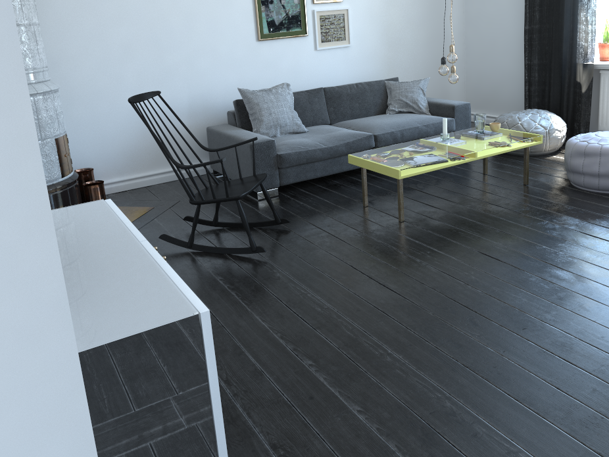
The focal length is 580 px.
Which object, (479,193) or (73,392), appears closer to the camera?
(73,392)

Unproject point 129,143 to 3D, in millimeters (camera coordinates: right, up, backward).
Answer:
(-1575, 769, -5180)

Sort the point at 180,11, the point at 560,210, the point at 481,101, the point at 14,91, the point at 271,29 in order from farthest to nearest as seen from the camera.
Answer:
the point at 481,101 → the point at 271,29 → the point at 180,11 → the point at 560,210 → the point at 14,91

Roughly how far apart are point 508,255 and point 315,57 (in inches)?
130

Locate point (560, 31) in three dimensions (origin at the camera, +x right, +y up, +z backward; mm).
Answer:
(2526, 1932, -5511)

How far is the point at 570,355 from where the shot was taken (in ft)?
8.03

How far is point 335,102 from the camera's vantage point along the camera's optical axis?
5649mm

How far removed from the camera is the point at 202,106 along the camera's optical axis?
17.8 ft

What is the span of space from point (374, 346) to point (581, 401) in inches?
32.7

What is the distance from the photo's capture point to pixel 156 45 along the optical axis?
5040mm

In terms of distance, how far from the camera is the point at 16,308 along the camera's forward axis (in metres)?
0.57

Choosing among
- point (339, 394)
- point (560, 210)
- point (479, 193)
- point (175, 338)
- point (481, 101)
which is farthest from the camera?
point (481, 101)

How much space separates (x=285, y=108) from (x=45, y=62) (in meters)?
1.99

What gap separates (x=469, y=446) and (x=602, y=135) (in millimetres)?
3188

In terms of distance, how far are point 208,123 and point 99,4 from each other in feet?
4.67

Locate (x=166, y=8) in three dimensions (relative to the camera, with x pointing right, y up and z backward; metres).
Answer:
(-1.24, 1.95, -4.99)

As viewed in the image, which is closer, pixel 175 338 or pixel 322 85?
pixel 175 338

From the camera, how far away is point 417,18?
20.8ft

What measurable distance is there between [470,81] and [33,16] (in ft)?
16.0

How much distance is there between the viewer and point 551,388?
89.2 inches

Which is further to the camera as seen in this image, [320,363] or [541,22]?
[541,22]

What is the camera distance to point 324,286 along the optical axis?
10.5ft

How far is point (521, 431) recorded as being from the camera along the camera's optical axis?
2075 mm
